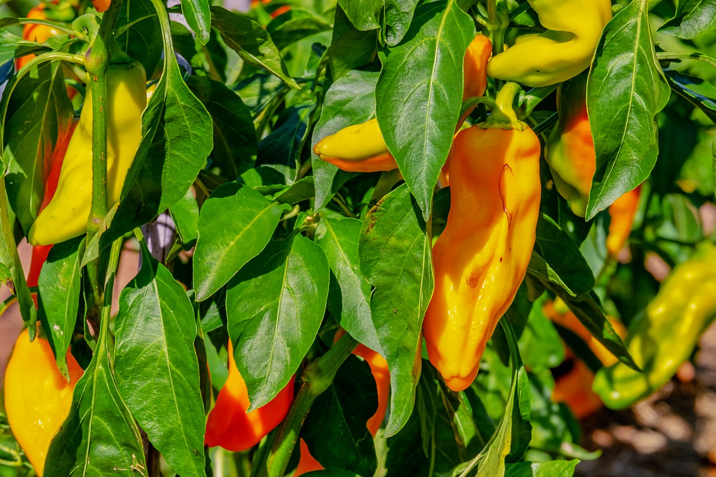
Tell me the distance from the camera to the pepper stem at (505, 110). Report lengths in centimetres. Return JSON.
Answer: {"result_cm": 50.7}
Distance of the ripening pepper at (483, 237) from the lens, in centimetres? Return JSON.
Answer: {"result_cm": 50.7}
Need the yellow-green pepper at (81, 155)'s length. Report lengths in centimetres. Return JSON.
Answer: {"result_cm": 9.4}
